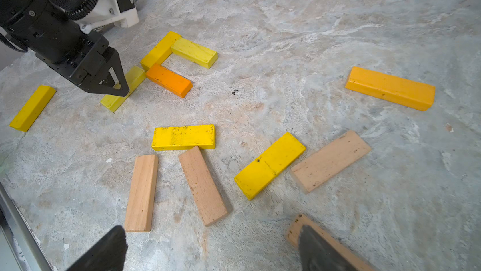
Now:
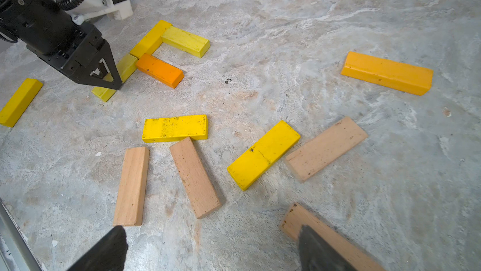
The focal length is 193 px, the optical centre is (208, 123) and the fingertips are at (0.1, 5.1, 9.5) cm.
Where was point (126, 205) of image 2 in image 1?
[136, 211]
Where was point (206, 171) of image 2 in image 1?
[214, 180]
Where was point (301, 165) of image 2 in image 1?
[306, 177]
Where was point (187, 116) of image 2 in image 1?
[195, 125]
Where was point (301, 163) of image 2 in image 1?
[306, 174]
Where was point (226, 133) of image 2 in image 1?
[233, 143]
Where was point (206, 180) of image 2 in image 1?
[213, 189]
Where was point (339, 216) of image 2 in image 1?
[343, 227]
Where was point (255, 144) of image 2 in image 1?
[261, 155]
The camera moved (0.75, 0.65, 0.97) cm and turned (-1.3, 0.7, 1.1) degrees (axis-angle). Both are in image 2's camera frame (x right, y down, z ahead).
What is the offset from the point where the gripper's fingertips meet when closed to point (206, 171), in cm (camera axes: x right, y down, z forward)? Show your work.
Same point in image 1: (214, 180)
Lens distortion: small
Without the rotation = (214, 180) rotated by (1.3, -0.7, -1.1) degrees = (213, 175)
Disparity in x = 213 - 206 = 7 px, too small to triangulate
Depth ≈ 23.2 cm
Right of the camera ≈ -0.2 cm
Down from the camera ≈ 5.4 cm
Offset = (right, down, depth) - fingertips = (-0.2, 5.4, 23.2) - (0.1, 5.1, 9.5) = (-0.3, 0.3, 13.7) cm
Would closing now pinch that exact spot? no
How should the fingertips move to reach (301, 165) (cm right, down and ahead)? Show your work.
Same point in image 1: (306, 177)
Lens distortion: small
Without the rotation = (306, 177) rotated by (1.3, -0.7, -1.1) degrees = (303, 170)
Disparity in y = 170 - 165 = 5 px, too small to triangulate
Depth ≈ 21.2 cm
Right of the camera ≈ 10.2 cm
Down from the camera ≈ 4.3 cm
Offset = (right, down, depth) - fingertips = (10.2, 4.3, 21.2) - (0.1, 5.1, 9.5) = (10.1, -0.8, 11.7) cm
Would closing now pinch that exact spot? no
